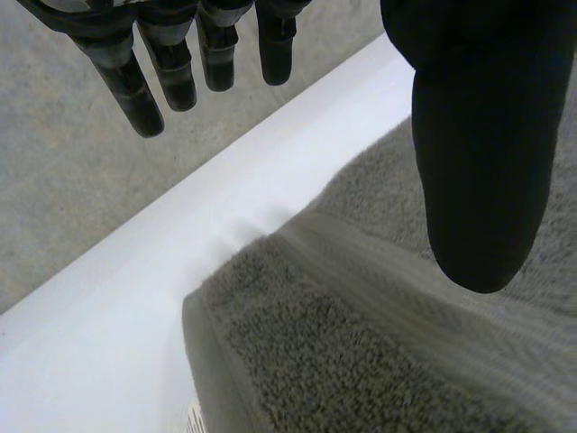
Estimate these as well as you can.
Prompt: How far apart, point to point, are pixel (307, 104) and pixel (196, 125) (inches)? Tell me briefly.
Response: About 6.9 in apart.

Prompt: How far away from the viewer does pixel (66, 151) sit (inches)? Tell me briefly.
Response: Close to 18.3 in.

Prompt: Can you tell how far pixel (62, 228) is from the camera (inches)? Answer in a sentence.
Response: I'd say 19.1 in.

